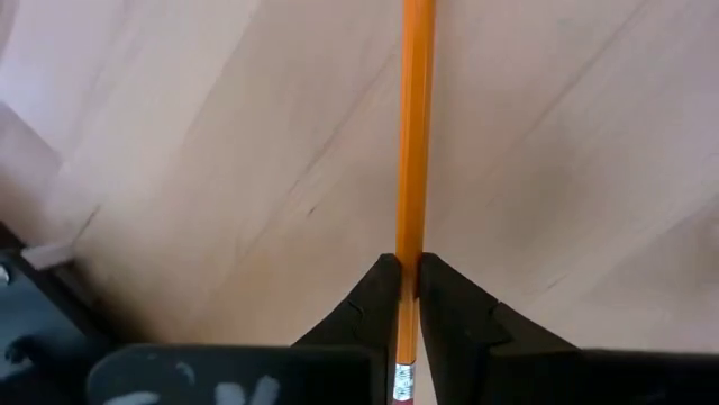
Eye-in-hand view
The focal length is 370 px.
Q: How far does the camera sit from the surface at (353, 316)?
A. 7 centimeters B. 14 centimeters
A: A.
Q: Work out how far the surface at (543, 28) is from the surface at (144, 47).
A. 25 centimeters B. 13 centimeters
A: B.
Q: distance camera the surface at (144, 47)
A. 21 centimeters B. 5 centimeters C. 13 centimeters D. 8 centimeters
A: C.
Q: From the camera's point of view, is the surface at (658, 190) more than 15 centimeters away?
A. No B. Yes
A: A.
